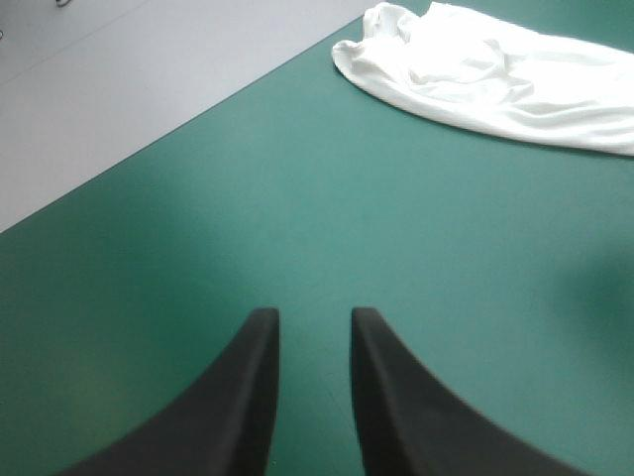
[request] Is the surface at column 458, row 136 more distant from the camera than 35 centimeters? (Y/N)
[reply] Y.
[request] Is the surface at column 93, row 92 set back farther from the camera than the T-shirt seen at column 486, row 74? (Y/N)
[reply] Y.
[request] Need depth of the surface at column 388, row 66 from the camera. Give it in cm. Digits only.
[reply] 64
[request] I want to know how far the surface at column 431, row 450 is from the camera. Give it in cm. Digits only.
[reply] 6
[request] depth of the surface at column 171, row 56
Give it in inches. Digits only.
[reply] 83
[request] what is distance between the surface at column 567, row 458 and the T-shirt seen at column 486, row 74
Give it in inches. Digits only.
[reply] 17
